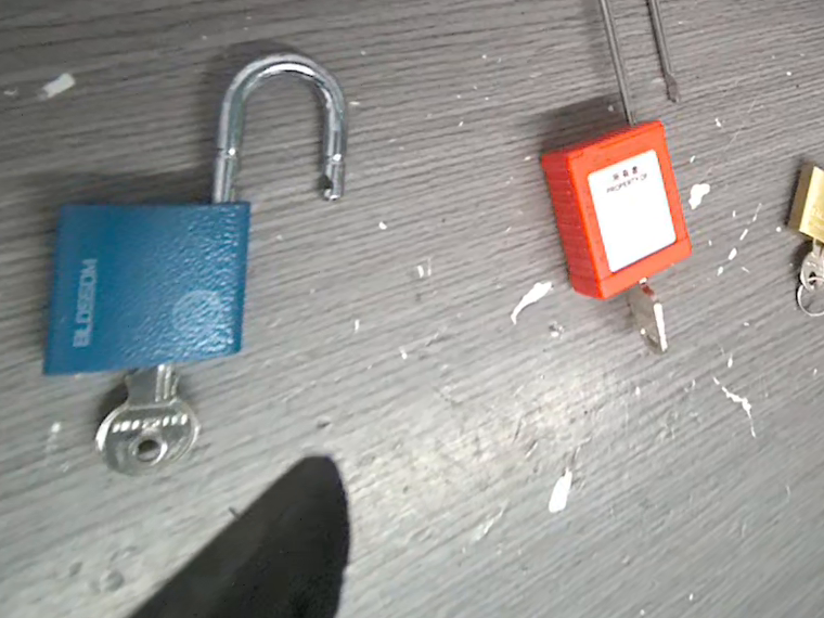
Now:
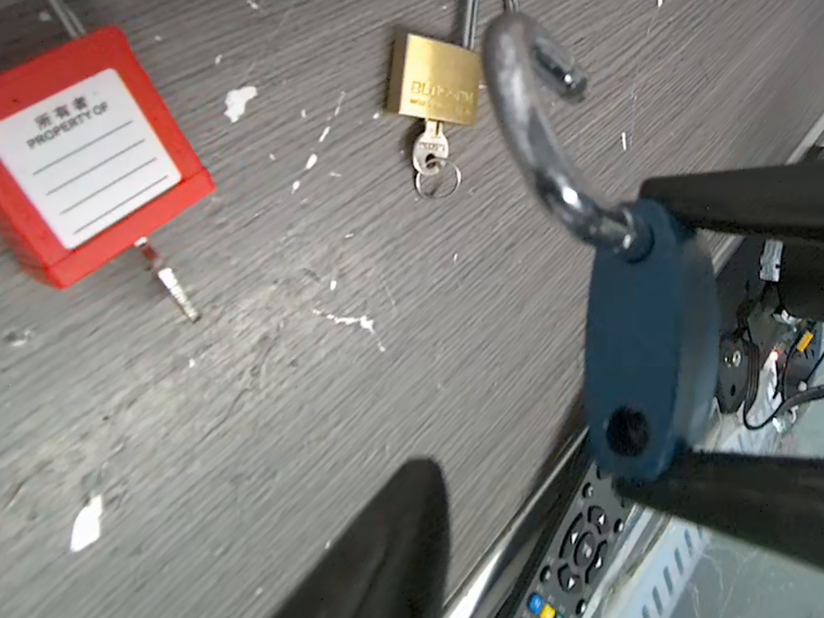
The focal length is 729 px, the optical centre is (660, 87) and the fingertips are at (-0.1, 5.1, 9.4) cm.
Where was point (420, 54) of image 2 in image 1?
[820, 184]
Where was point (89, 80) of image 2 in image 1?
[641, 155]
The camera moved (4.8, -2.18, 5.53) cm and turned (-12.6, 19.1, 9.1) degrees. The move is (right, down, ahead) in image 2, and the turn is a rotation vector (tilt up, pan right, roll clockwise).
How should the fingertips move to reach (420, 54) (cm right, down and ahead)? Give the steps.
In image 1: (820, 184)
Lens distortion: small
With the camera's turn undone = (820, 184) rotated by (12.6, -19.1, -9.1) degrees = (574, 15)
Parallax in x = 574 - 420 = 154 px
Pixels from centre = 574 - 660 = -86 px
Depth = (focal length * move right - pixels from centre * move ahead) / parallax = (729 * 4.8 - (-86) * 5.53) / 154 = (3499.2 - (-475.58)) / 154 = 3974.78 / 154 = 25.8 cm
Right of the camera = (x - centre x) * depth / focal length = (420 - 660) * 25.8 / 729 = -8.5 cm
Down from the camera = (y - centre y) * depth / focal length = (54 - 87) * 25.8 / 729 = -1.2 cm
Offset = (right, down, depth) - fingertips = (-8.5, -1.2, 25.8) - (-0.1, 5.1, 9.4) = (-8.4, -6.3, 16.4) cm
Between the fingers? no
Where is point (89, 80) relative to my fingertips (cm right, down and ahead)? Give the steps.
In image 1: (641, 155)
Lens distortion: small
With the camera's turn undone = (641, 155) rotated by (12.6, -19.1, -9.1) degrees = (384, 15)
Parallax in x = 384 - 89 = 295 px
Pixels from centre = 384 - 660 = -276 px
Depth = (focal length * move right - pixels from centre * move ahead) / parallax = (729 * 4.8 - (-276) * 5.53) / 295 = (3499.2 - (-1526.28)) / 295 = 5025.48 / 295 = 17.0 cm
Right of the camera = (x - centre x) * depth / focal length = (89 - 660) * 17.0 / 729 = -13.3 cm
Down from the camera = (y - centre y) * depth / focal length = (80 - 87) * 17.0 / 729 = -0.2 cm
Offset = (right, down, depth) - fingertips = (-13.3, -0.2, 17.0) - (-0.1, 5.1, 9.4) = (-13.2, -5.3, 7.6) cm
Between the fingers? no
